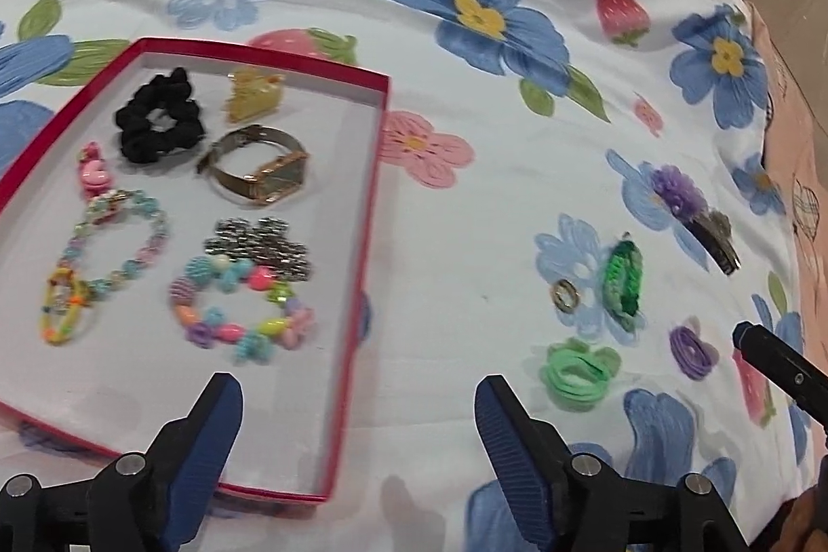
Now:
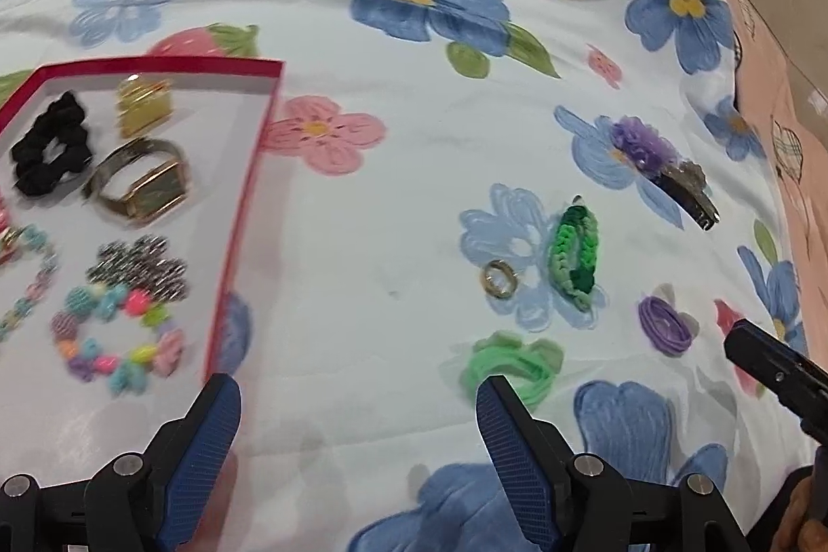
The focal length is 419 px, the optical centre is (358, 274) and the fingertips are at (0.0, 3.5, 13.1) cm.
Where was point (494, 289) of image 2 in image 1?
[561, 303]
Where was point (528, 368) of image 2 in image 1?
[592, 370]
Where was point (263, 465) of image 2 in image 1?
[381, 435]
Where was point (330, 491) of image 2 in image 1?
[436, 463]
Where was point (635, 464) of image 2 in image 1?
[668, 465]
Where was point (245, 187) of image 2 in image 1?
[369, 187]
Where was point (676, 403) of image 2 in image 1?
[698, 418]
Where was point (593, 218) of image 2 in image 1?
[638, 253]
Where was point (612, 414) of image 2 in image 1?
[653, 417]
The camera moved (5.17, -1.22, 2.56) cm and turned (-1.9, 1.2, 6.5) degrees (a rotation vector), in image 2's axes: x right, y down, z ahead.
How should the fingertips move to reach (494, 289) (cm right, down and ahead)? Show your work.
Match in image 1: (561, 303)
Lens distortion: too large to triangulate
Depth ≈ 22.8 cm
Right of the camera ≈ 7.7 cm
Down from the camera ≈ 0.9 cm
From the fingertips = (right, down, depth) - fingertips = (7.7, 0.9, 22.8) - (0.0, 3.5, 13.1) = (7.7, -2.6, 9.7) cm
Would the fingertips close on that exact spot? no
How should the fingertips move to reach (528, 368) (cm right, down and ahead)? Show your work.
Match in image 1: (592, 370)
Lens distortion: too large to triangulate
Depth ≈ 18.3 cm
Right of the camera ≈ 8.0 cm
Down from the camera ≈ 4.4 cm
From the fingertips = (right, down, depth) - fingertips = (8.0, 4.4, 18.3) - (0.0, 3.5, 13.1) = (8.0, 0.9, 5.2) cm
Would the fingertips close on that exact spot? no
